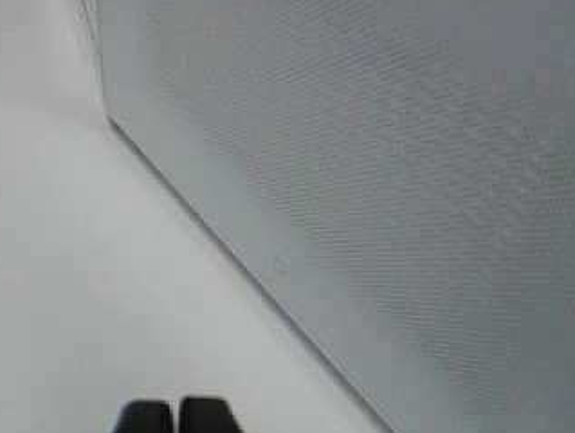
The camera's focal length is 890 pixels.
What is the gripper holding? Nothing that can be seen
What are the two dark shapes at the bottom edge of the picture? Gripper fingertips
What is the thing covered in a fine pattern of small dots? A grey perforated-looking panel
Is point (503, 134) nearer the camera than the point at pixel (410, 199) is? Return a boolean. True
For this image, is point (339, 35) less than 0.5 m away from the camera? Return a boolean. True
